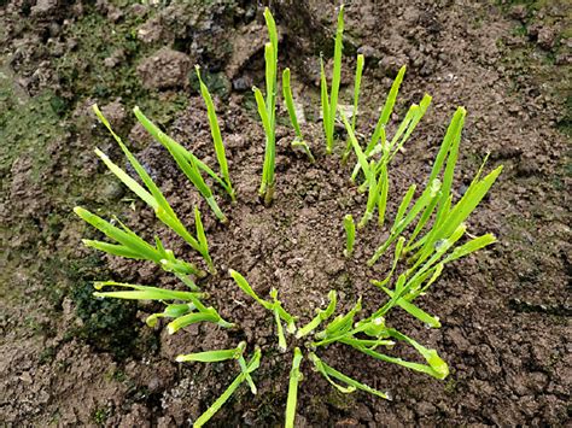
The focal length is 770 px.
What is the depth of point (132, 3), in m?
0.500
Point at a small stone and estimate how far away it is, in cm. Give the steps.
Position in the image: (165, 70)
Edges: (139, 74), (191, 65)
Size in pixels = sqrt((191 - 139)**2 + (74 - 65)**2) = 53 px
Actual size ~ 3.3 cm
Depth = focal length * actual size / size in pixels = 770 * 3.3 / 53 = 47.9 cm
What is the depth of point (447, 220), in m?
0.371
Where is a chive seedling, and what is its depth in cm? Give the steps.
Position in the image: (269, 109)
Edges: (267, 205), (269, 10)
Size in pixels = sqrt((269 - 267)**2 + (205 - 10)**2) = 195 px
Actual size ~ 10.2 cm
Depth = focal length * actual size / size in pixels = 770 * 10.2 / 195 = 40.3 cm
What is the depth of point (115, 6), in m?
0.499
